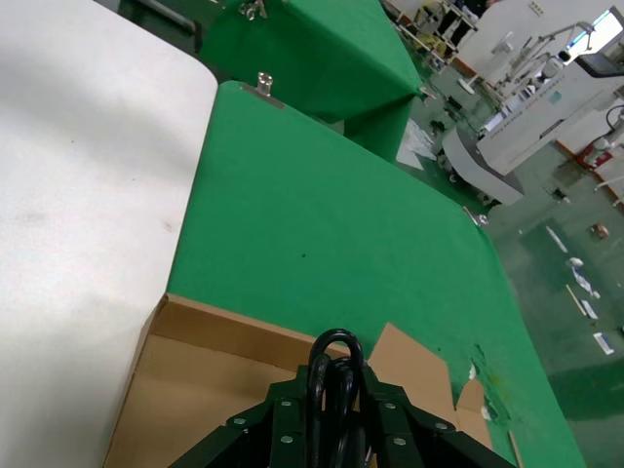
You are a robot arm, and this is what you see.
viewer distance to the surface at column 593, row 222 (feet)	15.9
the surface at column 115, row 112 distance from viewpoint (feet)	1.3
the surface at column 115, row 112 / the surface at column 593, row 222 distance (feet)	19.1
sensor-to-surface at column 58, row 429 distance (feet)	0.7
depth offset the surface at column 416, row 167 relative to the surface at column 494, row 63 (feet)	-10.3
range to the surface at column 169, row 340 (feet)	1.0
